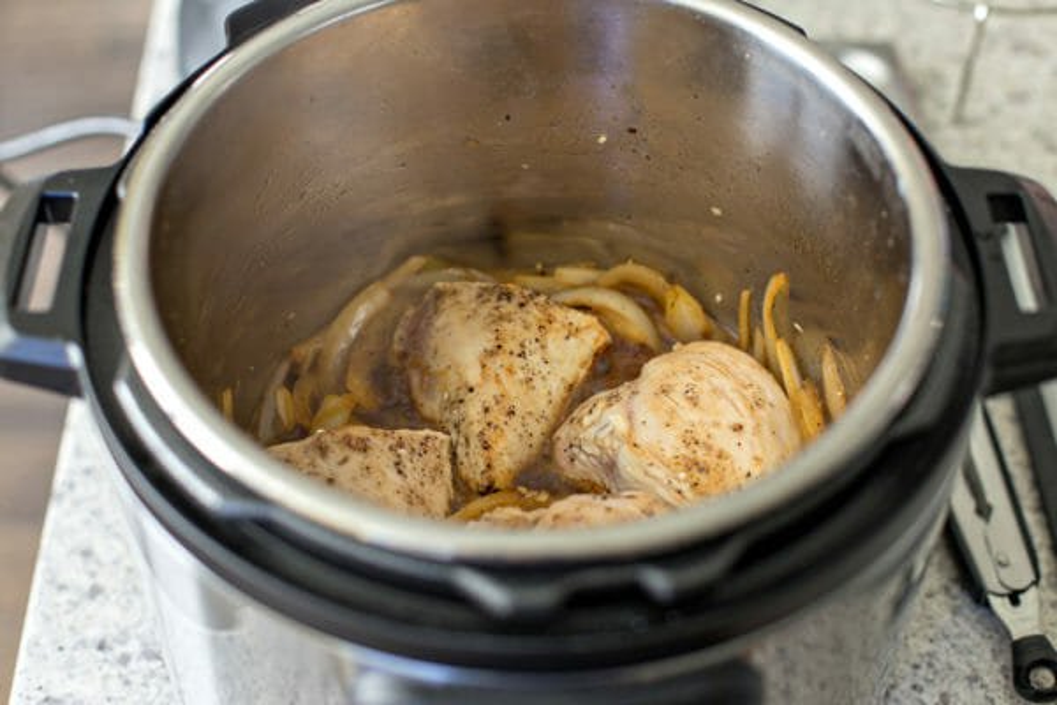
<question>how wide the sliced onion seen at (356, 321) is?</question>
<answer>about 0.4 inches</answer>
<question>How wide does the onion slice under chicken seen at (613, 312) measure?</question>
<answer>about 0.5 inches</answer>
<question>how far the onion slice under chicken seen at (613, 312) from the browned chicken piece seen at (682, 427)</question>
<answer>about 3.5 inches</answer>
